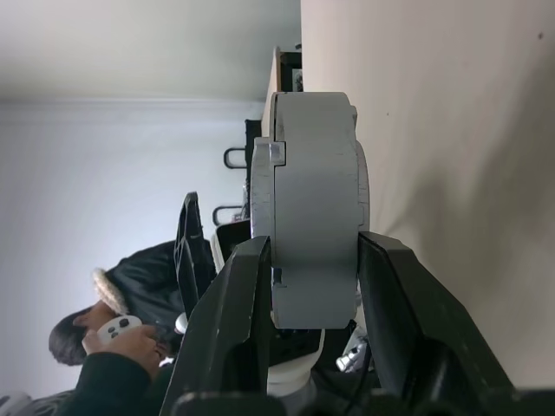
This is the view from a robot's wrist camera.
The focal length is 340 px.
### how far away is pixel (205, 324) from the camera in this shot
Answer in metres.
0.063

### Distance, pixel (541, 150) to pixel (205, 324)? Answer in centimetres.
14.5

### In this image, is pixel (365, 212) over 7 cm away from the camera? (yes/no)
Yes.

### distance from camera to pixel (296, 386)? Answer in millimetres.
204

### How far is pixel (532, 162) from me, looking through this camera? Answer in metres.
0.136

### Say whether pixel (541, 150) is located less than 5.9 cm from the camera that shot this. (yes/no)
No.

